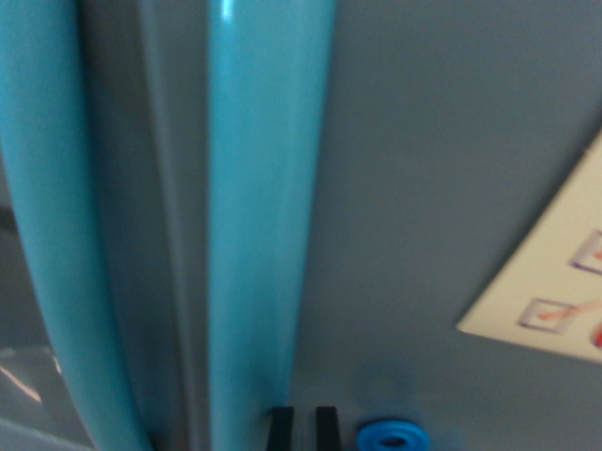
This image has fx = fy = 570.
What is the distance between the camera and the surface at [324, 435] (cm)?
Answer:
It's roughly 12.7 cm from the lens.
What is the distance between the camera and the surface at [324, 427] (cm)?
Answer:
It's roughly 13.2 cm from the lens.
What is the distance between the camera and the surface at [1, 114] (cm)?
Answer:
It's roughly 12.9 cm from the lens.
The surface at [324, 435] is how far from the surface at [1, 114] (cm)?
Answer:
roughly 10.1 cm
